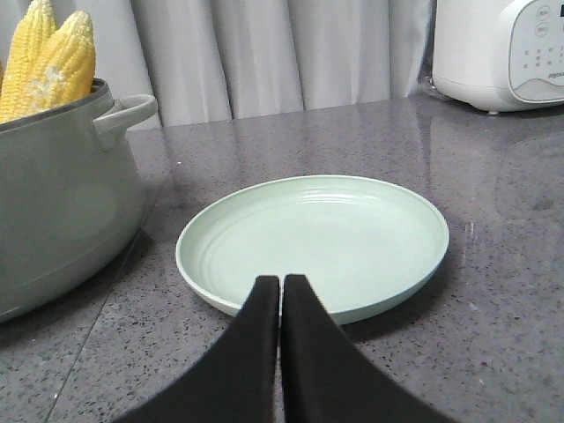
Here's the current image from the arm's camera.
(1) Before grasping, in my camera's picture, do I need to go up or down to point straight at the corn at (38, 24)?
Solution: Up
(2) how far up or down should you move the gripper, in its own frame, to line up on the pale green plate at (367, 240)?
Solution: Down 82 millimeters
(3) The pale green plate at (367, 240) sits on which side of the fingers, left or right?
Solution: Right
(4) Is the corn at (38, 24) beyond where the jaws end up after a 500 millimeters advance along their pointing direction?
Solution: No
